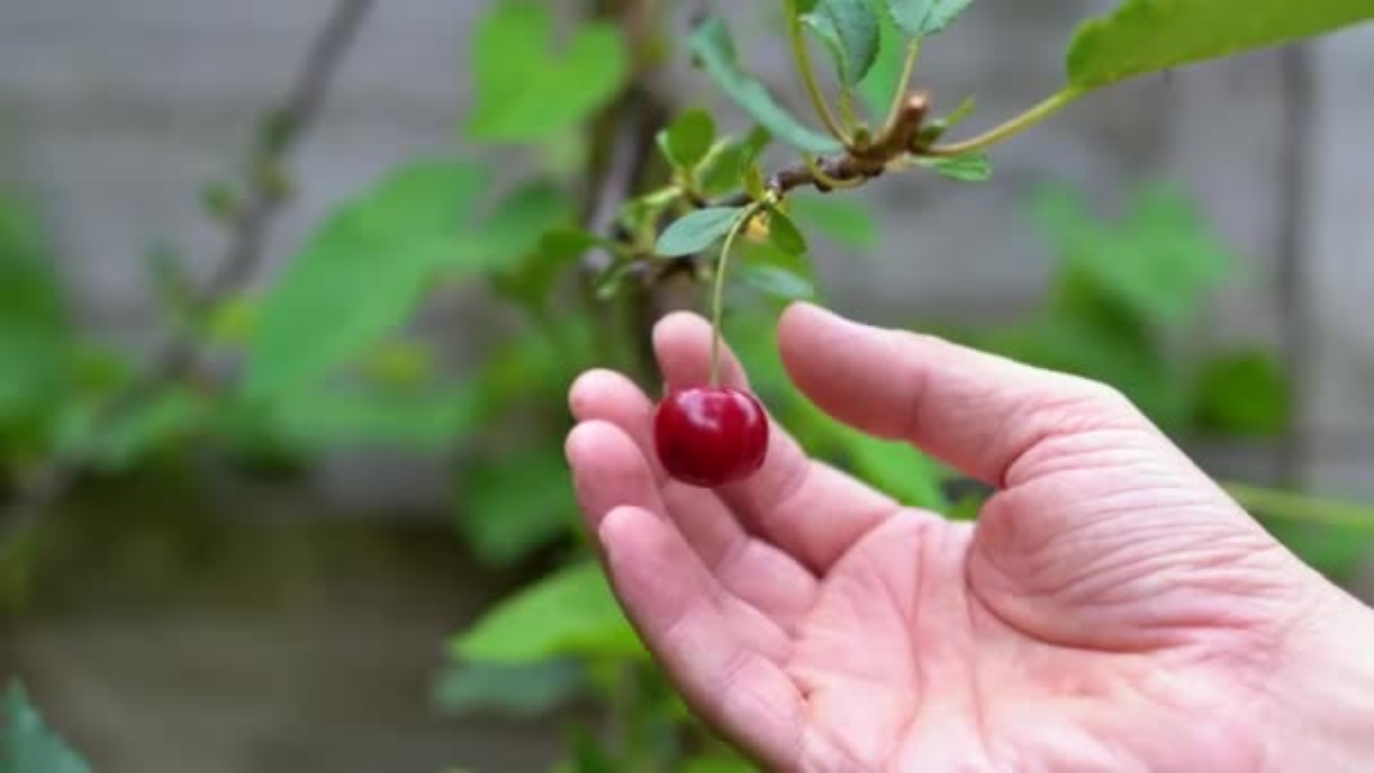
Question: What distance separates the green leaf near (x=360, y=274) from the camera?
Answer: Roughly 55.8 cm.

Question: Give me the depth of the red cherry near (x=710, y=435).
Answer: It's 36.5 cm away.

Question: Farther one, the spot at pixel (x=1103, y=249) or the spot at pixel (x=527, y=46)?
Answer: The spot at pixel (x=1103, y=249) is the farther one.

Question: Tell me how far into the scene the spot at pixel (x=1248, y=21) sits, measured from the camera.
Answer: That's 33.4 cm.

Question: From this vantage point, how far off is the spot at pixel (x=857, y=32)?
Answer: 34.1 cm.

